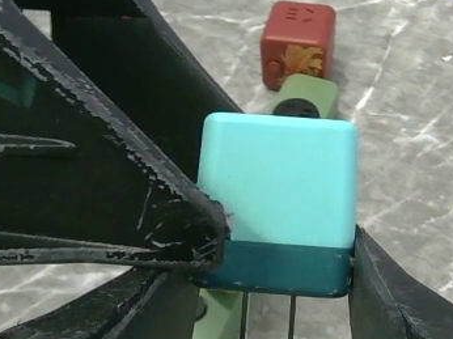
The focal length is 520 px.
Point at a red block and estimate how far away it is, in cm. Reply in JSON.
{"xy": [297, 35], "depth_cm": 41.6}
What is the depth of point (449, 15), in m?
0.527
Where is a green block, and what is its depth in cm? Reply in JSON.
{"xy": [300, 101], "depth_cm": 40.7}
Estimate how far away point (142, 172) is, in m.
0.102
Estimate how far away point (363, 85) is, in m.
0.463
